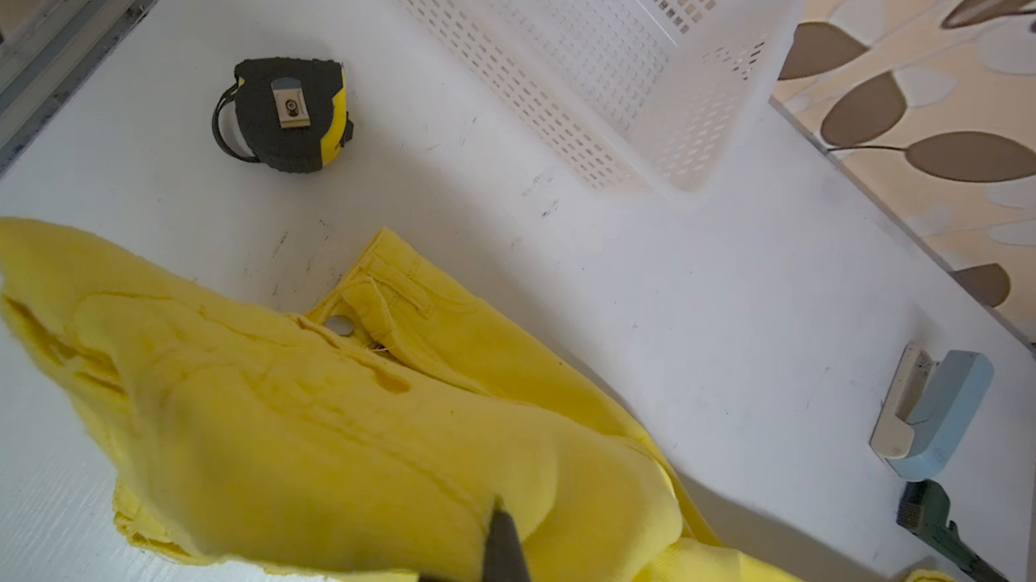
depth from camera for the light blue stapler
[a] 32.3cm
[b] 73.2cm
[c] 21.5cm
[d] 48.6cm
d
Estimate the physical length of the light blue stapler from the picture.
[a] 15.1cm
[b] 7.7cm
a
